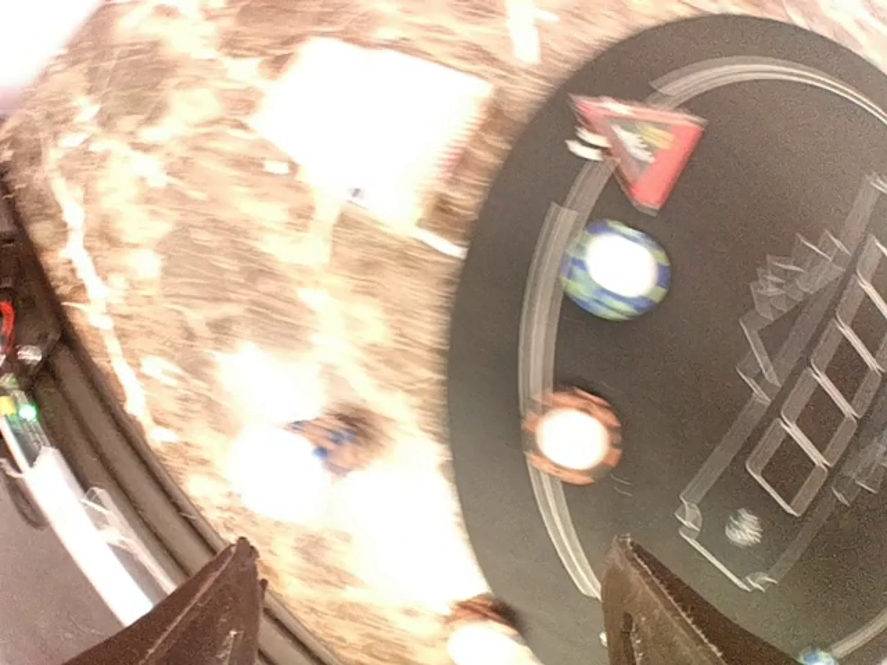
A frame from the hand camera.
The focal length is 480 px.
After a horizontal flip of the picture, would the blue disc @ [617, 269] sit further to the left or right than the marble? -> Left
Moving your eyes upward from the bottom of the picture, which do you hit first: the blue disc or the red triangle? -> The blue disc
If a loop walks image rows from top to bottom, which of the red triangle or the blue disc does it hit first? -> The red triangle
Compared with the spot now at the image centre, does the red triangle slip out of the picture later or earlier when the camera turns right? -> Later
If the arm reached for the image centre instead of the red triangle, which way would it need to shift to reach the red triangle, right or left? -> Right
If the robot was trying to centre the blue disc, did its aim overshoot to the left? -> Yes
